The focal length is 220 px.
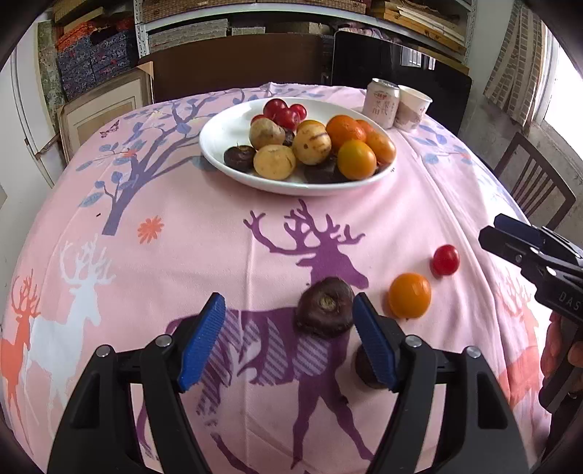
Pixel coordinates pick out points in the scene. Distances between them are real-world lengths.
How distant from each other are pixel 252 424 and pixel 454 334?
0.18m

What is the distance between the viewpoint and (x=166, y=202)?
0.712 feet

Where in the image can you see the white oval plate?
(222,145)

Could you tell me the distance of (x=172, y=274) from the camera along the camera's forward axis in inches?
6.68

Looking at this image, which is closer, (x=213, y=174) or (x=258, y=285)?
(x=258, y=285)

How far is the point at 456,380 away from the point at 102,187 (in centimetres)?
39.6

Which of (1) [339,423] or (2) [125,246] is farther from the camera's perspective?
(2) [125,246]

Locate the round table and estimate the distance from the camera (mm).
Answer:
[218, 233], 196 mm

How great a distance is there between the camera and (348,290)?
0.15m

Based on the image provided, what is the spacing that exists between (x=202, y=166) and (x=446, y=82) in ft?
4.74

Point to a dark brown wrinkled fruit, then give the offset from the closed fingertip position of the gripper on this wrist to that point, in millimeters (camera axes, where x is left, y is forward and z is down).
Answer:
[325, 311], offset (-25, 10, 12)

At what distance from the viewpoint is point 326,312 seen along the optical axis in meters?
0.14

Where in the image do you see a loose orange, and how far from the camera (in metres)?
(409, 295), 0.142 metres

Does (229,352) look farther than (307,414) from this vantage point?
Yes

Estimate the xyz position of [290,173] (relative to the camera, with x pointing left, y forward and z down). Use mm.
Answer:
(-2, 228, -70)

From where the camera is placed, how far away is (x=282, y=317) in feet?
0.52

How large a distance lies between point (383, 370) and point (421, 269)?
149 millimetres

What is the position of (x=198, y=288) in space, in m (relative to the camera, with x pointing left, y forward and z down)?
(0.071, 0.165, 0.038)

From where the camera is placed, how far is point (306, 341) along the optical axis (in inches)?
5.81

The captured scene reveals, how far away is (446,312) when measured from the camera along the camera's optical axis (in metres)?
0.16

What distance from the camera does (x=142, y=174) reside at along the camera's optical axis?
0.818 ft
